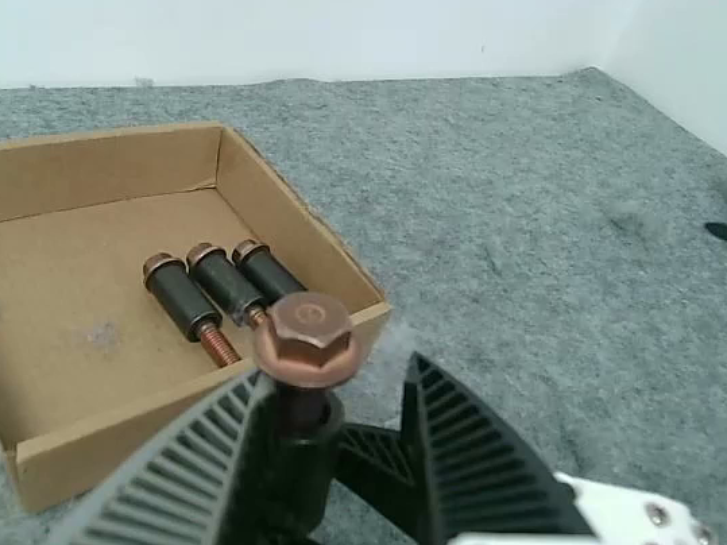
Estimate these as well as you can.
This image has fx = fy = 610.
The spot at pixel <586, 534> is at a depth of 8.2 cm.
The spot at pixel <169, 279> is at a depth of 27.5 cm.
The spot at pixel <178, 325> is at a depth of 27.0 cm.
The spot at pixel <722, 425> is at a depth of 33.5 cm.
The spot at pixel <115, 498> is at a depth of 8.6 cm.
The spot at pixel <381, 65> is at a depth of 55.4 cm.
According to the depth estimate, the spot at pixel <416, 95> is 53.3 cm from the camera.
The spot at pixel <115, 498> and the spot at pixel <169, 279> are 19.8 cm apart.
